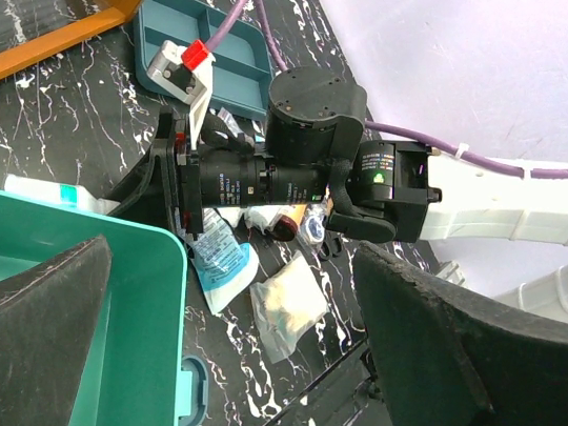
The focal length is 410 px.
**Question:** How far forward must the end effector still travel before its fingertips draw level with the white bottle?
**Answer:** 154 mm

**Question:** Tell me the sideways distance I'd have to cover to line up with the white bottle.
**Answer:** 157 mm to the left

